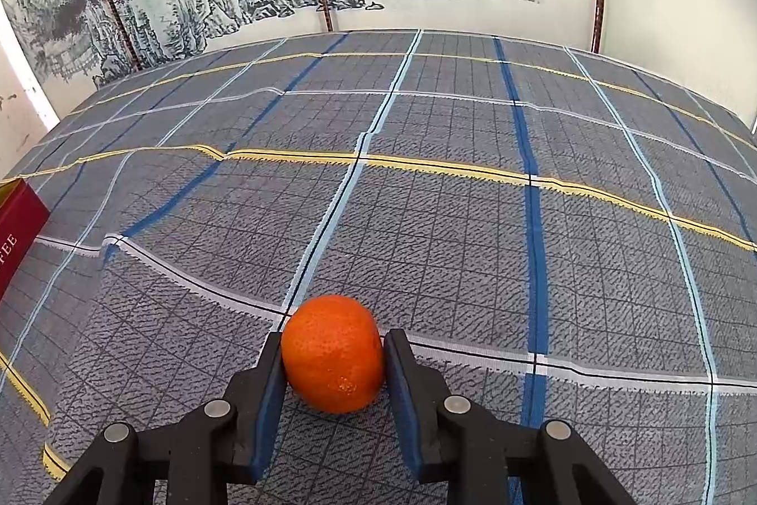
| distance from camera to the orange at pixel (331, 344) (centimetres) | 9.9 |
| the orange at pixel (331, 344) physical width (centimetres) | 3.1 |
